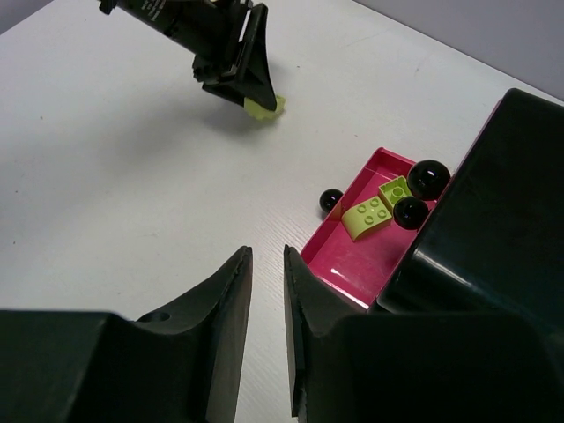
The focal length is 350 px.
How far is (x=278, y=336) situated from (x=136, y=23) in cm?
59.2

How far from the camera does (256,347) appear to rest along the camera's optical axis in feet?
1.19

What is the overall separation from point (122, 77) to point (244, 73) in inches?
11.12

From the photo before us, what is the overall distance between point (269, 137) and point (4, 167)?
1.298 feet

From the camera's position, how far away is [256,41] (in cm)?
40.5

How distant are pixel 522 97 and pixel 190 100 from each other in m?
0.43

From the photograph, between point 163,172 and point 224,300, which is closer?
point 224,300

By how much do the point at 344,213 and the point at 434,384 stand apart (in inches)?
14.52

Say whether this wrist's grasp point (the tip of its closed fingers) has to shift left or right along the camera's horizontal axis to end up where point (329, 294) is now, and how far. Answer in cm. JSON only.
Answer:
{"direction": "right", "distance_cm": 1.9}

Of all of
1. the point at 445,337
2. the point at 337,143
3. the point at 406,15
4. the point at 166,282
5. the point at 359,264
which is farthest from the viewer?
the point at 406,15

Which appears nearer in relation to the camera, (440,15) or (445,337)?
(445,337)

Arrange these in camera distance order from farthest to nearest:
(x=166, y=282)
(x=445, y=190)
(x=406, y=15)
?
(x=406, y=15) → (x=166, y=282) → (x=445, y=190)

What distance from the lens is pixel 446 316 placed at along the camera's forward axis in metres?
0.04

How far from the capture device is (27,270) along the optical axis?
0.43 meters

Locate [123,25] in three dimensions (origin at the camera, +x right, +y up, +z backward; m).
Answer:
(-0.285, 0.344, -0.613)

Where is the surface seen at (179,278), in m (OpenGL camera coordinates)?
(-0.121, -0.072, -0.405)

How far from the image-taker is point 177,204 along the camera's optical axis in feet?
1.47

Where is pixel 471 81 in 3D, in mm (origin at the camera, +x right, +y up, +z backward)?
(265, 189, -477)

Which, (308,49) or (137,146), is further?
(308,49)

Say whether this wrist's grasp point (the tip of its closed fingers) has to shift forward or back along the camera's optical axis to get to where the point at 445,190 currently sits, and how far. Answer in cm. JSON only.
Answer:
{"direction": "forward", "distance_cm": 7.1}

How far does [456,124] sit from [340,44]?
219 millimetres

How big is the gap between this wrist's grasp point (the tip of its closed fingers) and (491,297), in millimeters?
129

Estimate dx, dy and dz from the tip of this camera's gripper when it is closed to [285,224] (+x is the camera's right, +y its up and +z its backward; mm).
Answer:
(10, 7, -269)

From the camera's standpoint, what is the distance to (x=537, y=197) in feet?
0.68

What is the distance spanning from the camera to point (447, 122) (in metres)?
0.45

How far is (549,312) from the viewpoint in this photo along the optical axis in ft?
0.59

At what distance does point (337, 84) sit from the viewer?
19.73 inches
